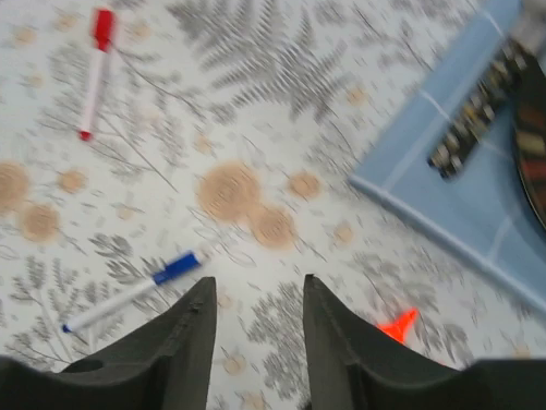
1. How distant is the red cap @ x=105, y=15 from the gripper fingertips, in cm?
28.7 centimeters
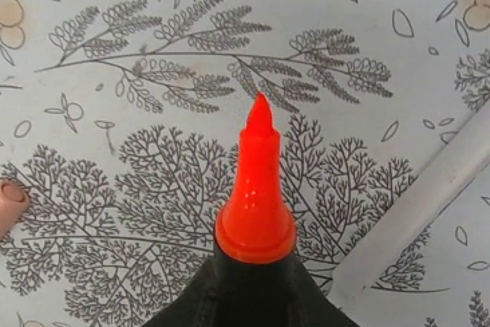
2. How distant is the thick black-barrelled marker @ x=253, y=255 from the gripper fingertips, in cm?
4.8 centimeters
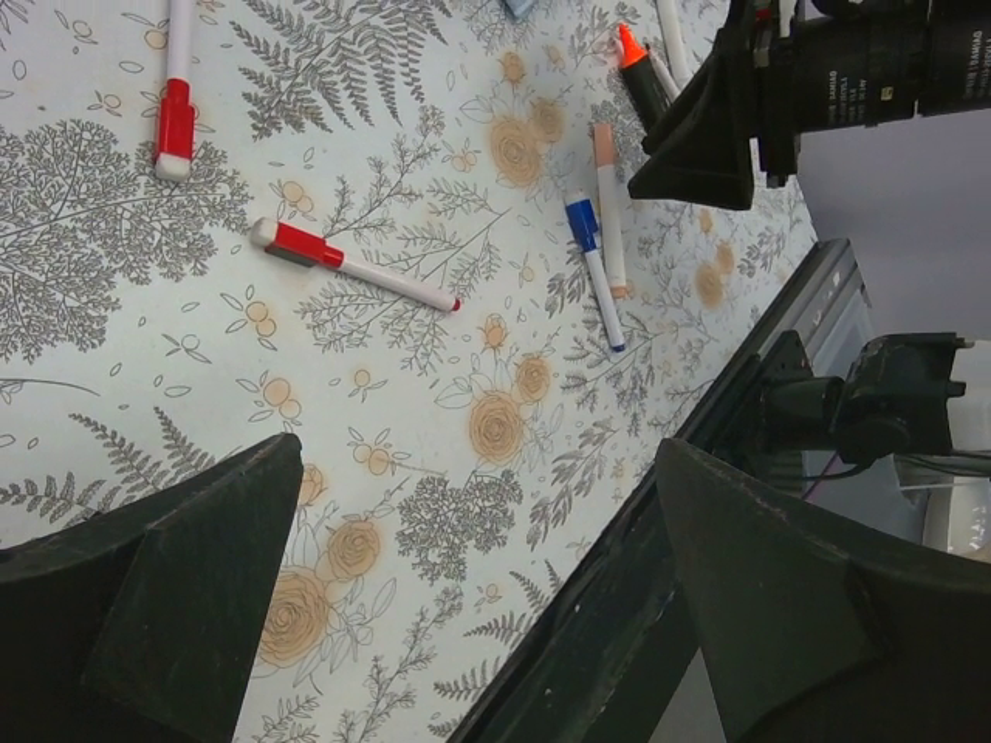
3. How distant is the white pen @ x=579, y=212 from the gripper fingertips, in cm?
28.1 centimeters
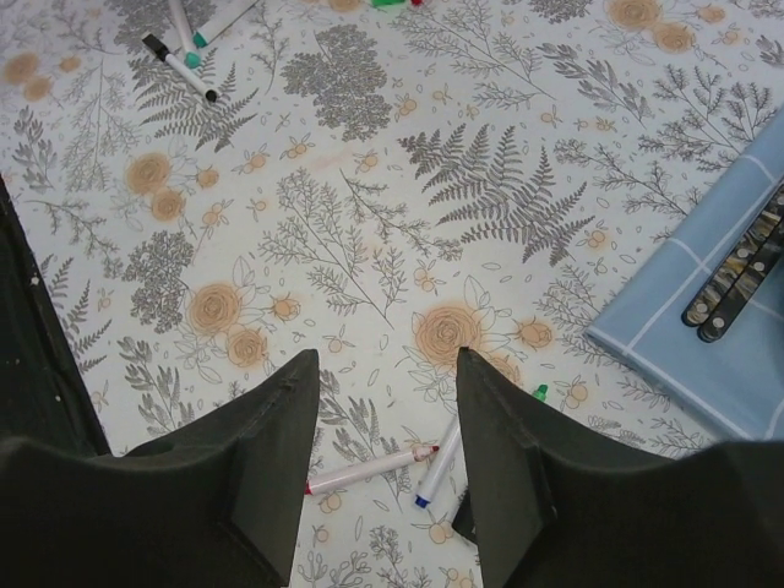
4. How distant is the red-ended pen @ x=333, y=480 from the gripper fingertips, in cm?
17.3 centimeters
